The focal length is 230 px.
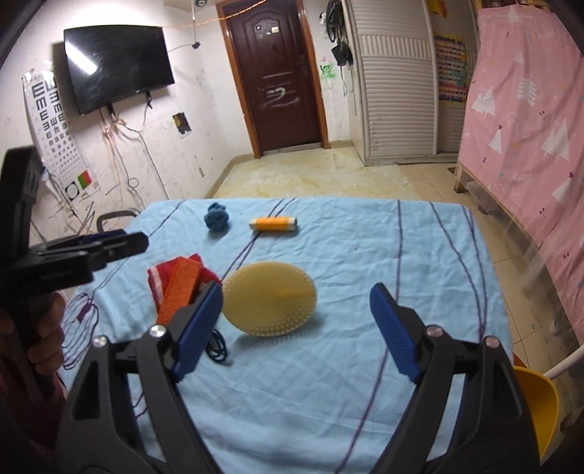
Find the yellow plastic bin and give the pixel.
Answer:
[537, 404]

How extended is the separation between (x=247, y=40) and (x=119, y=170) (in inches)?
78.17

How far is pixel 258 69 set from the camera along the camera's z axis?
79.06 inches

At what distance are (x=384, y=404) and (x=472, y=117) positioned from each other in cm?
171.4

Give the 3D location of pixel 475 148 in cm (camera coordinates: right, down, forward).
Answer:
(122.2, -55.2, 108.9)

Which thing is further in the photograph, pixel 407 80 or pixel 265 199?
pixel 407 80

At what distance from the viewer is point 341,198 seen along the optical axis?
0.29m

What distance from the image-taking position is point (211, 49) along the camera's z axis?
173.8cm

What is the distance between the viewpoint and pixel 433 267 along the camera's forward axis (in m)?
0.19

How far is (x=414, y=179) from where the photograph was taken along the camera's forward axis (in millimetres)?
1710

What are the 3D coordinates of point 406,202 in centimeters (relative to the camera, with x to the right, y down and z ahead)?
(14.3, -3.5, 26.7)

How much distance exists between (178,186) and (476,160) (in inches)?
85.55

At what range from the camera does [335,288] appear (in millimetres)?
197

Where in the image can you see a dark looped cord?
[218,344]

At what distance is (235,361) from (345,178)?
73.92 inches

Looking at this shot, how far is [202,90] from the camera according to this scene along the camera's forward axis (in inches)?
73.61

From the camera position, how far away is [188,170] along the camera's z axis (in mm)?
1689

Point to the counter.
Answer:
(364, 256)

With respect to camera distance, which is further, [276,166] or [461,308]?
[276,166]

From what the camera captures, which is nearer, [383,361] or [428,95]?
[383,361]
